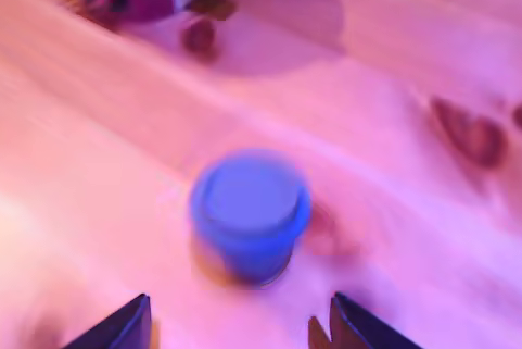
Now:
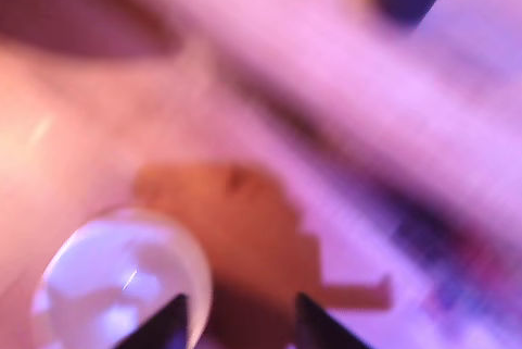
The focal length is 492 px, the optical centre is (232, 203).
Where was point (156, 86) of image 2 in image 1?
out of view
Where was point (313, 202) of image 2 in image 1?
out of view
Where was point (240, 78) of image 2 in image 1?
out of view
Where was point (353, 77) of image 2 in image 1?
out of view
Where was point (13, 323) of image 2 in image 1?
out of view
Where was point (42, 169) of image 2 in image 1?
out of view
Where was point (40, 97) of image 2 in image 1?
out of view
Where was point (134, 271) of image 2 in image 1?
out of view
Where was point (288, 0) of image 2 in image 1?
out of view
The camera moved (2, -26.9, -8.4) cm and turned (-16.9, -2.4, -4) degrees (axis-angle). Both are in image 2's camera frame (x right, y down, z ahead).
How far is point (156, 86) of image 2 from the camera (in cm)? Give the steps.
Match in image 1: out of view, so can't triangulate
Estimated depth ~ 36.9 cm
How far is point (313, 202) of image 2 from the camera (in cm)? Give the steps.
Match in image 1: out of view, so can't triangulate
Estimated depth ~ 33.2 cm
